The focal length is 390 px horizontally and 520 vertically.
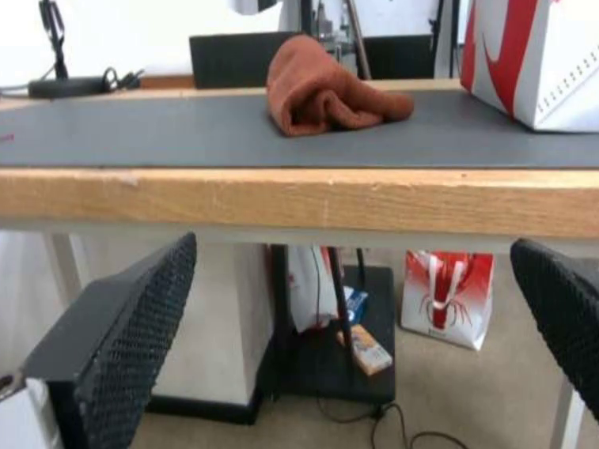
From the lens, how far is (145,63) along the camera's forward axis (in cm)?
104.3

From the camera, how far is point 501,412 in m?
1.089

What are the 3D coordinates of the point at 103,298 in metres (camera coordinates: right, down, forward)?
(-0.042, 0.012, 0.084)

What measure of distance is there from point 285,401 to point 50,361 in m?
1.178

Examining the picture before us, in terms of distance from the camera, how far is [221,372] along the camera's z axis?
1.059 m

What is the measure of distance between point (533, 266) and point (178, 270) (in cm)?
10.5

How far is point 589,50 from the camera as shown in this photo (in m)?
0.285

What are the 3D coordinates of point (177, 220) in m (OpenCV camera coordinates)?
(-0.082, -0.002, 0.264)

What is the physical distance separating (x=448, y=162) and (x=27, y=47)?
4.092ft

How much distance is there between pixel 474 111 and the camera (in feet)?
1.388

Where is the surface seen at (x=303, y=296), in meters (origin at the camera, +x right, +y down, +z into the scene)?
(0.015, 0.172, 1.232)

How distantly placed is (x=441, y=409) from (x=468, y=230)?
102.7cm

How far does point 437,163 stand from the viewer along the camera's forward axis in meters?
0.246

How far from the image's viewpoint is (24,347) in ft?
4.183

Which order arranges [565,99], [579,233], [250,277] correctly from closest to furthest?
[579,233] → [565,99] → [250,277]

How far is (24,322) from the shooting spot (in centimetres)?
124.4

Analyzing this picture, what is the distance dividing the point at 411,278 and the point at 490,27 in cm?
100.3

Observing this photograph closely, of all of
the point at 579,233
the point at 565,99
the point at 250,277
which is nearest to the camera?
the point at 579,233

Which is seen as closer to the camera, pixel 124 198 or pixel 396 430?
pixel 124 198

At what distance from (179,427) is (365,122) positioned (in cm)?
103.0

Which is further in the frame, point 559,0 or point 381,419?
point 381,419

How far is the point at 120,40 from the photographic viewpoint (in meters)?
1.041

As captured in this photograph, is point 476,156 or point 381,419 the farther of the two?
point 381,419
